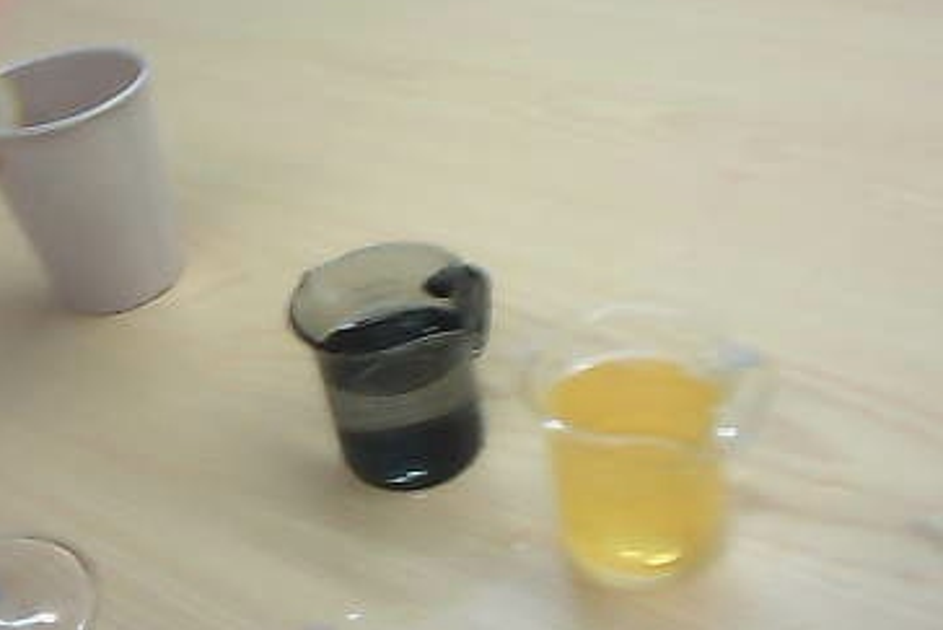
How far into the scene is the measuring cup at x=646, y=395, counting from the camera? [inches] Roughly 13.4 inches.
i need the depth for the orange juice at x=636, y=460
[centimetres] Roughly 31.2 centimetres from the viewpoint.
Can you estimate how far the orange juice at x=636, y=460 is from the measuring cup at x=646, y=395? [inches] roughly 1.3 inches
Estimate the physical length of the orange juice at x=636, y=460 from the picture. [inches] 2.5 inches or so.
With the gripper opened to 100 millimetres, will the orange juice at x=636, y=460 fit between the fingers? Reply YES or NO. YES
